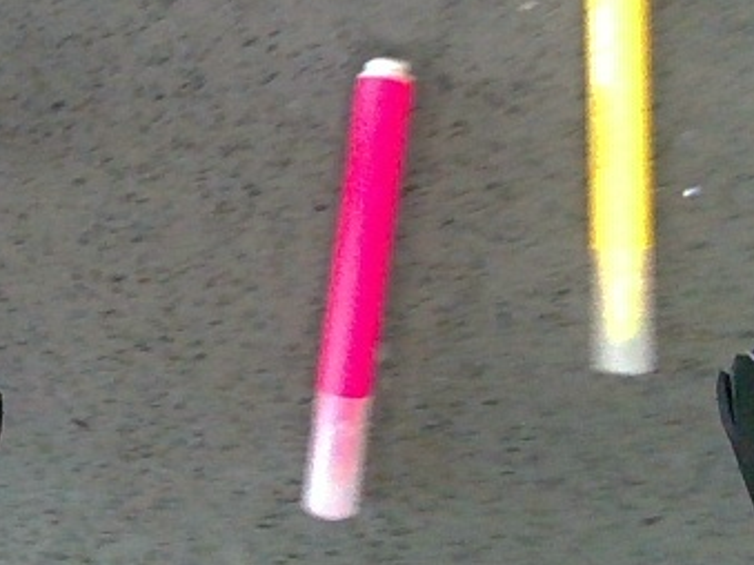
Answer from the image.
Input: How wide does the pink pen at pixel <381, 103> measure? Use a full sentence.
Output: Edge to edge, the pink pen at pixel <381, 103> spans 0.016 m.
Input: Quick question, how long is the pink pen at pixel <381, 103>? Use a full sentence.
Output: The object referred to as the pink pen at pixel <381, 103> is roughly 0.132 m long.
